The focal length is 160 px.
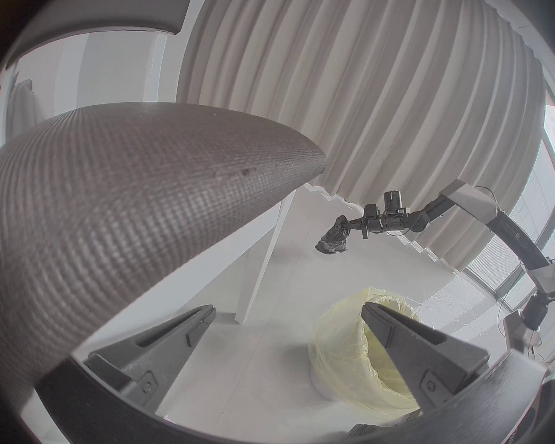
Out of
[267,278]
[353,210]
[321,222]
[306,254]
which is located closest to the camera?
[267,278]

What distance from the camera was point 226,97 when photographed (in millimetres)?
1120

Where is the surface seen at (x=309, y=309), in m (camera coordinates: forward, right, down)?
(0.491, 0.107, 0.292)

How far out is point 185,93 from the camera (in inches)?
45.95

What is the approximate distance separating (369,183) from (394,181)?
0.622 ft

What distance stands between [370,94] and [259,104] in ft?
2.629

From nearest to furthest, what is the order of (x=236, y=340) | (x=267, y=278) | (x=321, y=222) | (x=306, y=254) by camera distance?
(x=236, y=340)
(x=267, y=278)
(x=306, y=254)
(x=321, y=222)

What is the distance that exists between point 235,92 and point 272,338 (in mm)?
1581

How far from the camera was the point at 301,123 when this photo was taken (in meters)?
1.039

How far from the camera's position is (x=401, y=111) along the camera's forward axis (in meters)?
0.716

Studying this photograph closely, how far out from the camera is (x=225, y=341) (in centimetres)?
35.3

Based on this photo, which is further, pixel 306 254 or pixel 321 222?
pixel 321 222

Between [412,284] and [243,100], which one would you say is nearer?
[412,284]

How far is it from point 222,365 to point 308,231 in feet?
2.250

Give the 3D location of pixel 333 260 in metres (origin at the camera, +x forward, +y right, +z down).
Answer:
(0.704, 0.259, 0.178)

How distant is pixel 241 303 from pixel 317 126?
118.7 centimetres

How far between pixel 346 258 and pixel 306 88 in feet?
3.750

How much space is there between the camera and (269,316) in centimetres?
44.4

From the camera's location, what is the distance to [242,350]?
0.346 meters

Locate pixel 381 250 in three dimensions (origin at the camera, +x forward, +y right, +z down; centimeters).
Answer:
(86.3, 63.1, 17.0)

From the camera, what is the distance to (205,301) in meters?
0.429

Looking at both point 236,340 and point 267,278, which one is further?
point 267,278

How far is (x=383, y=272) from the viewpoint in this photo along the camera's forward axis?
2.323 ft
